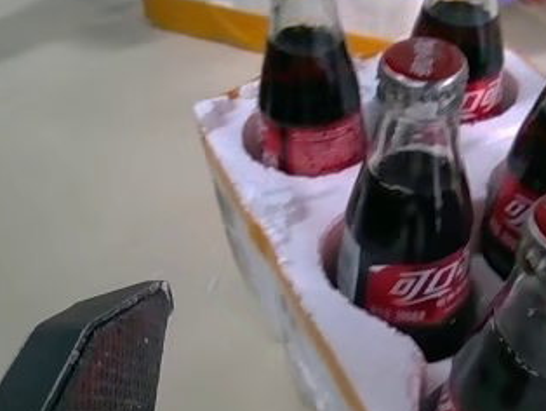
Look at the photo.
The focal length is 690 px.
* **estimated depth of the point at (320, 410):** 0.286 meters.
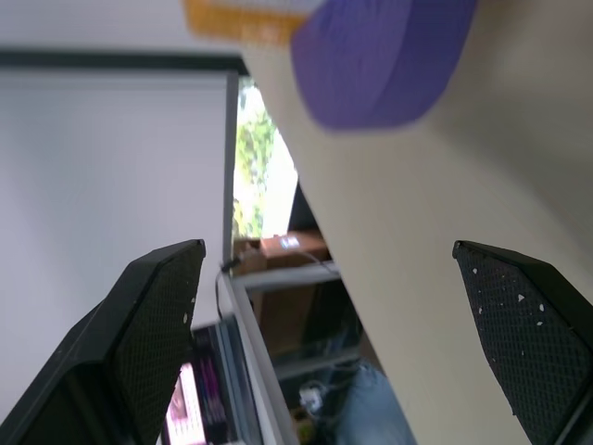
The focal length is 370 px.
* **estimated depth of the point at (383, 52):** 0.127 meters.
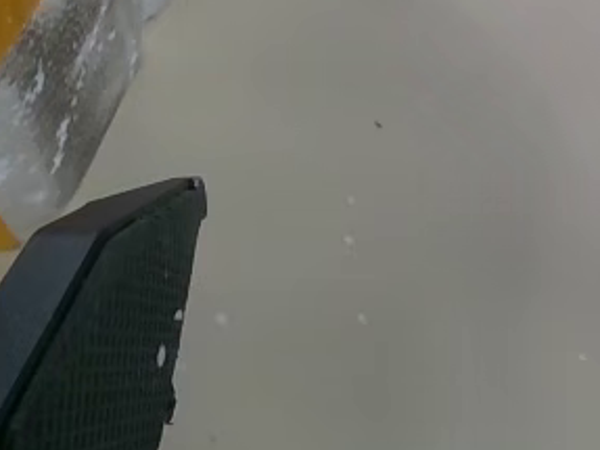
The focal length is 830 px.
* **estimated depth of the point at (128, 168):** 0.219 meters.
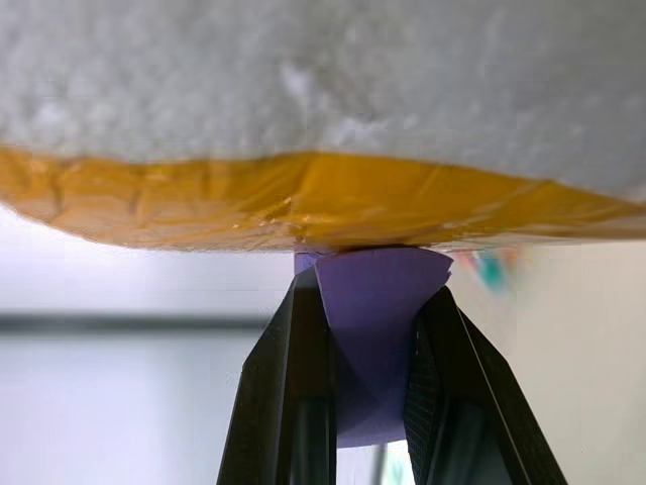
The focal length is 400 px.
* **estimated depth of the point at (338, 252):** 0.074 meters.
